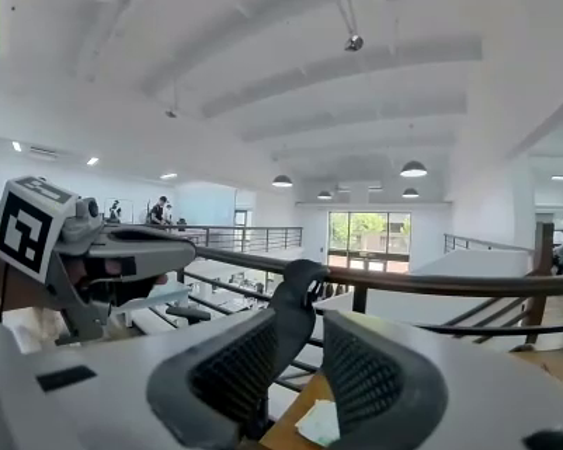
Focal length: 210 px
need distance the spot at (191, 248) to the spot at (266, 63)
A: 3.65 m B: 1.76 m

A

Which sits in front relative to the camera, the spot at (266, 63) or the spot at (454, 119)?
A: the spot at (454, 119) B: the spot at (266, 63)

B

Calculate the distance from the spot at (454, 119) to the spot at (301, 384).
A: 5.18 m B: 17.22 m C: 11.54 m D: 7.73 m

A

Figure out whether the spot at (302, 76) or the spot at (301, 384) is nearer the camera.
A: the spot at (301, 384) B: the spot at (302, 76)

A

What's the depth of the spot at (285, 69) in this frame?
A: 29.31 m B: 2.93 m C: 13.60 m D: 6.31 m

B

What distance separates the spot at (191, 248) from the camera?
A: 0.13 m B: 0.21 m

B

